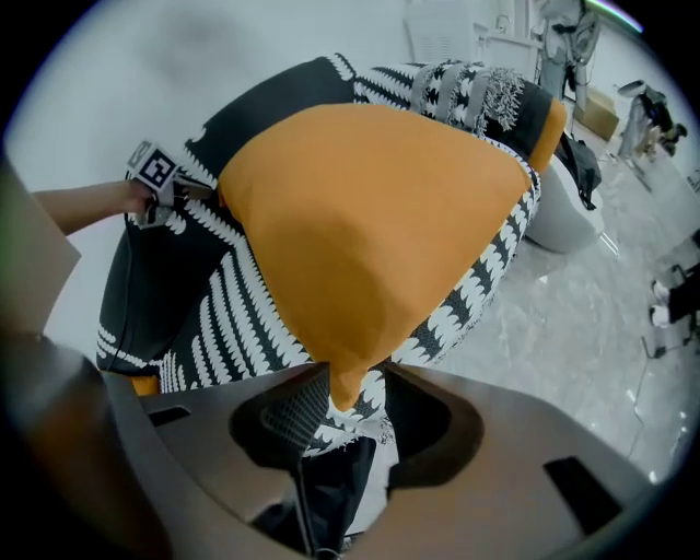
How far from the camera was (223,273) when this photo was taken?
37.5 centimetres

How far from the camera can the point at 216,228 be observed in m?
0.36

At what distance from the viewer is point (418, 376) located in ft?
0.26

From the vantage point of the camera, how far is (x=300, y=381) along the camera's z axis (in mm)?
77

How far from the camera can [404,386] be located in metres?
0.08

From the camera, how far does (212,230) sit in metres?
0.35

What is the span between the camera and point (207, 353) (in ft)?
0.92

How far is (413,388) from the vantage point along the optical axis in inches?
2.79
